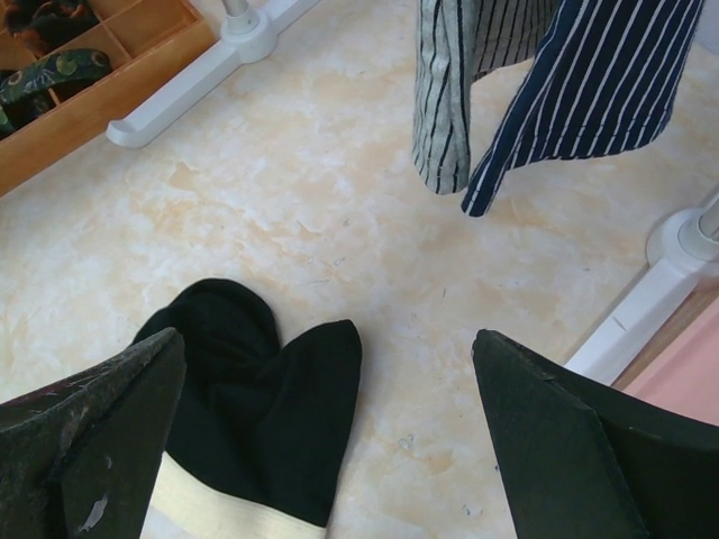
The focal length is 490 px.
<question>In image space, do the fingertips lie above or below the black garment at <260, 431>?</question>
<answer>above</answer>
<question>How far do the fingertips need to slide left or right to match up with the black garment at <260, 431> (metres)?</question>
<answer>0.054 to the left</answer>
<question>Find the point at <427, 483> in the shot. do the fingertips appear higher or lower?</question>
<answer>higher</answer>
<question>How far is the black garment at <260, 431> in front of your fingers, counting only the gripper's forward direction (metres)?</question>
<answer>0.051</answer>
